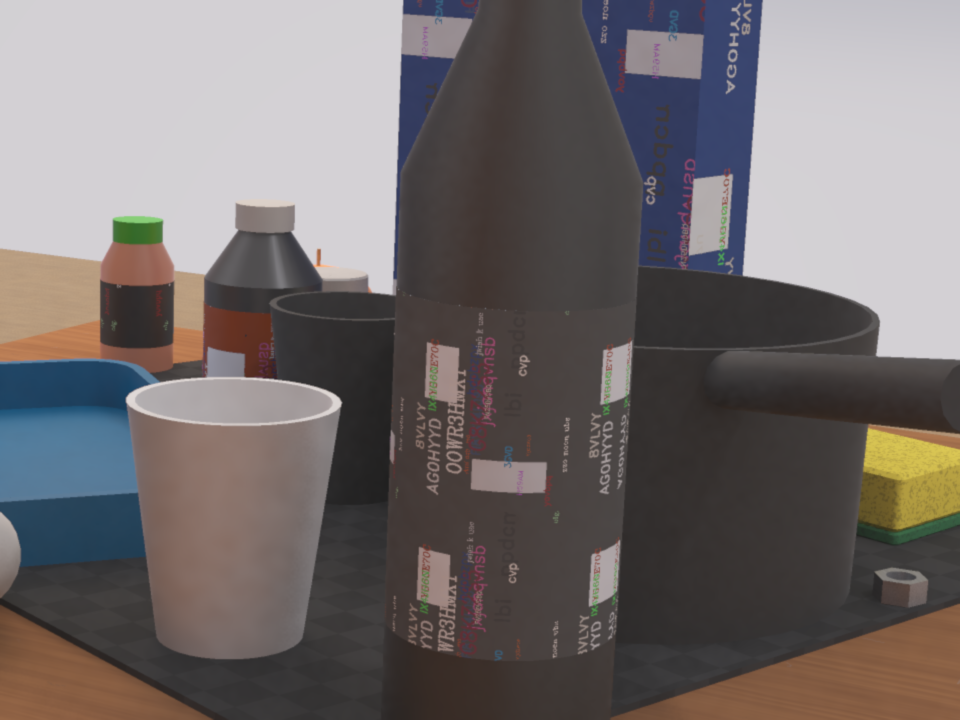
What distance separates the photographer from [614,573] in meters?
0.62

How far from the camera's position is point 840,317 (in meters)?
0.85

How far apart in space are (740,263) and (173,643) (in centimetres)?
44.3

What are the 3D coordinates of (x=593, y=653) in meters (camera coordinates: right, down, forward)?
(0.036, 0.093, 0.620)

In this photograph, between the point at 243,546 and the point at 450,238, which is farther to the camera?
the point at 243,546

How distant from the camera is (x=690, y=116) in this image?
38.83 inches

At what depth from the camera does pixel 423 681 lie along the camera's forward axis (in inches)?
24.24

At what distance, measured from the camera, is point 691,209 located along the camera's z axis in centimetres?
99.3

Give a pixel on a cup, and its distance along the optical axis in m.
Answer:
[231,508], 0.689 m

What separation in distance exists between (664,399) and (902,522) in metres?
0.21

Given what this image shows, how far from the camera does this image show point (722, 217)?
102.0cm

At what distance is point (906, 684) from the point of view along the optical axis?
72.2cm

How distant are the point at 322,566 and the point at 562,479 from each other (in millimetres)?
245

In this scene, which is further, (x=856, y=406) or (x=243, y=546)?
(x=243, y=546)

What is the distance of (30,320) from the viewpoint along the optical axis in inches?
213.93

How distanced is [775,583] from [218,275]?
354 millimetres

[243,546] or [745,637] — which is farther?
[745,637]

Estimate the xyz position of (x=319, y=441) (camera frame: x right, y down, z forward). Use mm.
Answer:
(-57, 29, 700)
